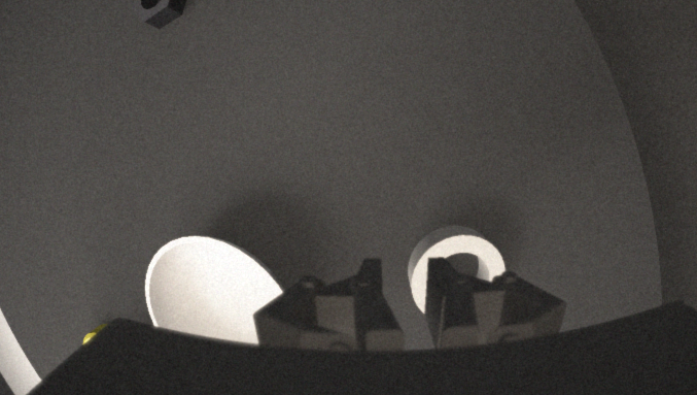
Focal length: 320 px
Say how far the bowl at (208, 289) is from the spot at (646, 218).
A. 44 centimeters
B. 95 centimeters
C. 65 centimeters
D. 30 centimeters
D. 30 centimeters
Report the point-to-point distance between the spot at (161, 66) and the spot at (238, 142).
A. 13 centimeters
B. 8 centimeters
B. 8 centimeters
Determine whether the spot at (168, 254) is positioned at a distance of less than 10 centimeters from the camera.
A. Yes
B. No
B. No
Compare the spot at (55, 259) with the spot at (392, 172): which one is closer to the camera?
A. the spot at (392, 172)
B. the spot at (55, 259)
A. the spot at (392, 172)
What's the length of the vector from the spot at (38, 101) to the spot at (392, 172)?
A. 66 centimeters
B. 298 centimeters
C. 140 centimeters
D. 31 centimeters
D. 31 centimeters
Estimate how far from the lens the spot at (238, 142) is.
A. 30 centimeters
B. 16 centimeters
B. 16 centimeters
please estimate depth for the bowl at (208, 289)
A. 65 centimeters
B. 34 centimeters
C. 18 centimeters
C. 18 centimeters
